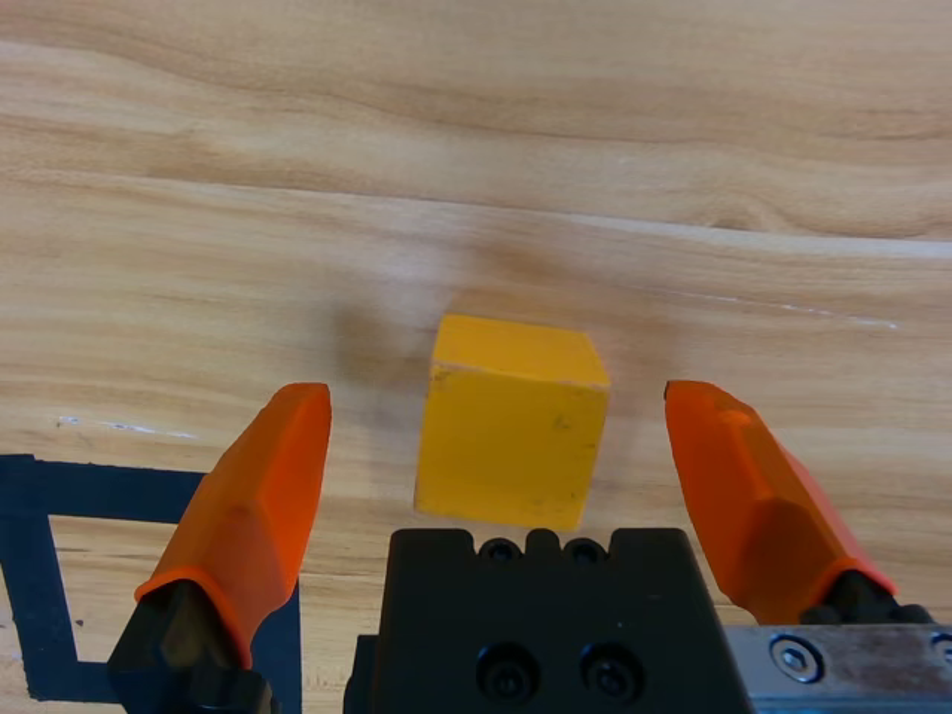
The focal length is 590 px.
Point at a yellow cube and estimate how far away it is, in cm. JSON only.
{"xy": [516, 400], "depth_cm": 12.8}
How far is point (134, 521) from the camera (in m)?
0.19
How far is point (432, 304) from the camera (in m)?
0.16
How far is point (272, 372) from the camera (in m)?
0.17
